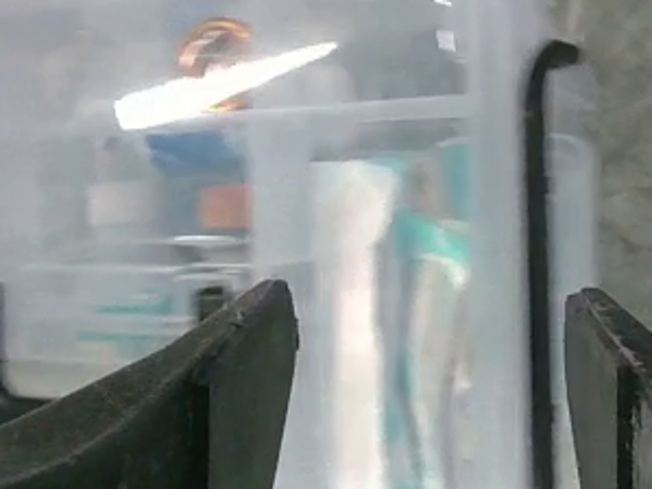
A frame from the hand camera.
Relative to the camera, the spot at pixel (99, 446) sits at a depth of 3.3 inches.
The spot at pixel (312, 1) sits 7.8 inches from the camera.
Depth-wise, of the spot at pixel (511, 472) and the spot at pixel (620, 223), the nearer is the spot at pixel (511, 472).
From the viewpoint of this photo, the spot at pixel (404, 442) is 7.6 inches away.
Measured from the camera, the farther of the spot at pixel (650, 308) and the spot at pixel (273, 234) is the spot at pixel (650, 308).
